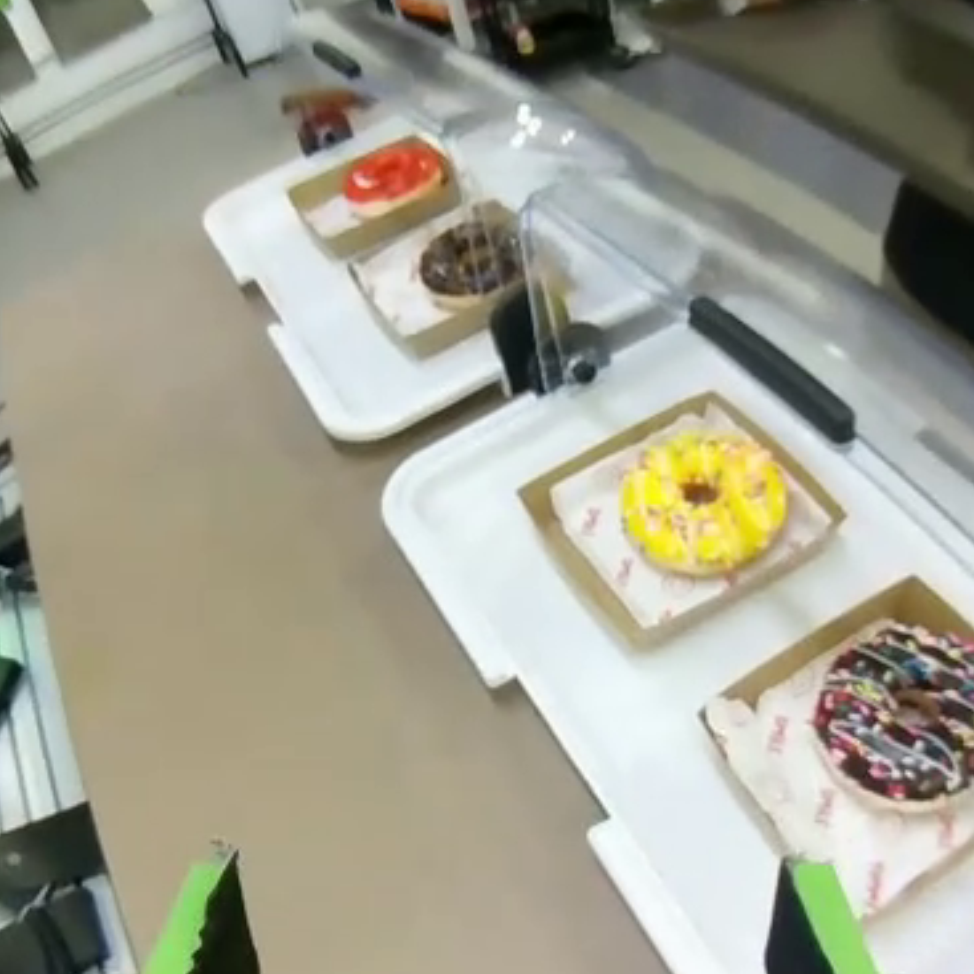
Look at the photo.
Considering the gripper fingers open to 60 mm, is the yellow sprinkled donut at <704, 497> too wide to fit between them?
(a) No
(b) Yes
b
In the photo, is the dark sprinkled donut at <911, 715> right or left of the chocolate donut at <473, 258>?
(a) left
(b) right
b
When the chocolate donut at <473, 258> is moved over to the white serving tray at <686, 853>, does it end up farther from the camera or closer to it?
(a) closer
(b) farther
a
